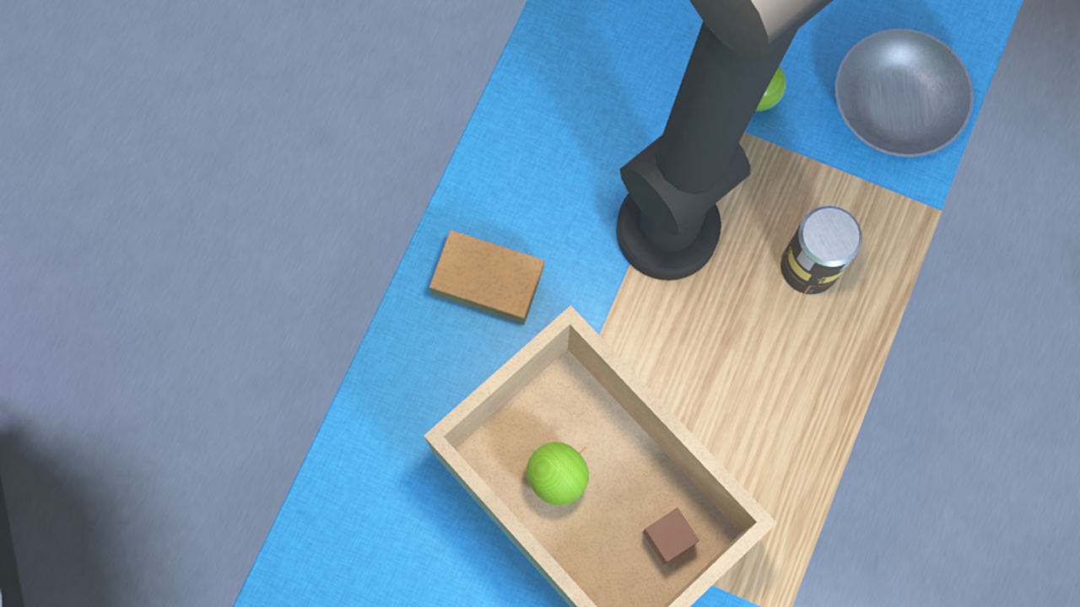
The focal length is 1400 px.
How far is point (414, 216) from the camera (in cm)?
245.1
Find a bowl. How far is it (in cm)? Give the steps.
Location: (904, 93)
Endpoints: (835, 92), (972, 92)
Size in the image = 972 - 835 = 137 px
True size ≈ 15.3 cm
Distance = focal length · true size / size in the image = 1400 · 15.3 / 137 = 156.4 cm
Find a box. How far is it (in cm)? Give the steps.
Location: (487, 276)
Endpoints: (438, 261), (535, 293)
Size in the image = √((535 - 438)² + (293 - 261)²) = 102 px
True size ≈ 11.3 cm
Distance = focal length · true size / size in the image = 1400 · 11.3 / 102 = 155.1 cm
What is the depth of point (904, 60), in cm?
162.2
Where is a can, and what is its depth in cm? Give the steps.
Location: (821, 249)
Endpoints: (795, 231), (845, 268)
Size in the image = √((845 - 795)² + (268 - 231)²) = 62 px
True size ≈ 6.3 cm
Distance = focal length · true size / size in the image = 1400 · 6.3 / 62 = 142.3 cm
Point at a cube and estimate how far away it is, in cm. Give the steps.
Location: (670, 535)
Endpoints: (653, 547), (688, 524)
Size in the image = √((688 - 653)² + (547 - 524)²) = 42 px
True size ≈ 4.4 cm
Distance = focal length · true size / size in the image = 1400 · 4.4 / 42 = 146.7 cm
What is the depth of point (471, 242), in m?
1.543
